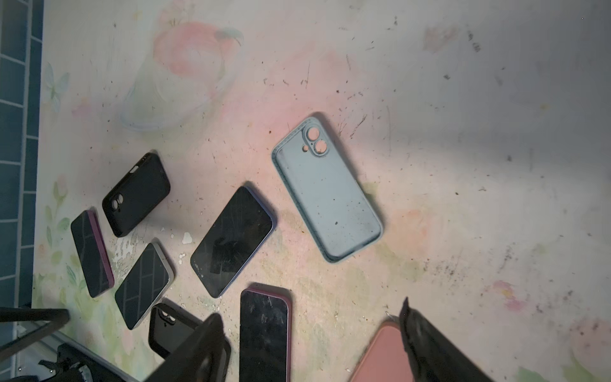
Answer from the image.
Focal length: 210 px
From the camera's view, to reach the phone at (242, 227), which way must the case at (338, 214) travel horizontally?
Left.

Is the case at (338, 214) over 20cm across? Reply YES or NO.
NO.

